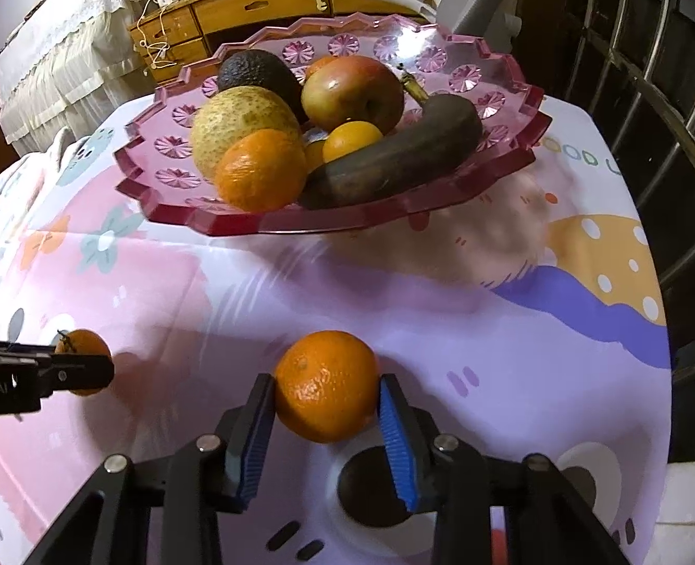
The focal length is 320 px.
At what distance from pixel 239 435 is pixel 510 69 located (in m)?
0.25

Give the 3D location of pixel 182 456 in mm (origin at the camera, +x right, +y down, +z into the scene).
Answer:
(-42, 45, 65)

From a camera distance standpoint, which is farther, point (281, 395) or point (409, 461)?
point (281, 395)

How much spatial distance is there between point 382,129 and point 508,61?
111 millimetres

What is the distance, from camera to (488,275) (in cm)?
16.5

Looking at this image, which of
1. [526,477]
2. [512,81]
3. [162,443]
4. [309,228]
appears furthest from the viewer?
[512,81]

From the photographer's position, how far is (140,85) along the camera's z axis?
1.00 metres

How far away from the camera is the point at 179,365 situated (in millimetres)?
156

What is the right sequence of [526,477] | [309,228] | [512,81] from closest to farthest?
1. [526,477]
2. [309,228]
3. [512,81]

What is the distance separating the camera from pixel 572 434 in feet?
0.39

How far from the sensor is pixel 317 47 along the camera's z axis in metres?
0.24

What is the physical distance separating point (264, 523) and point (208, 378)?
0.265 feet

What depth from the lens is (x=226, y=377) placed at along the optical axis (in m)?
0.15

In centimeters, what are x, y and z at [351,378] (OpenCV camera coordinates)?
(0.2, 3.4, 10.9)

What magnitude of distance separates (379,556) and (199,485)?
0.10 m

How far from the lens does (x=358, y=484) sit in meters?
0.12

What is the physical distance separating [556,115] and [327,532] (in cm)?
38.2

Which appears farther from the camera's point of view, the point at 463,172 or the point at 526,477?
the point at 463,172

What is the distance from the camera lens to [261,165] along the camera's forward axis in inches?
4.64

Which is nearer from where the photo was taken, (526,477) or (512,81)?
(526,477)

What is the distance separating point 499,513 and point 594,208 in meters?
0.21

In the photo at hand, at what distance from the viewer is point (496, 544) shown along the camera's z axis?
99mm

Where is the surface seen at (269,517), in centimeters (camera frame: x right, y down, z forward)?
(-3.5, 10.9, 11.6)
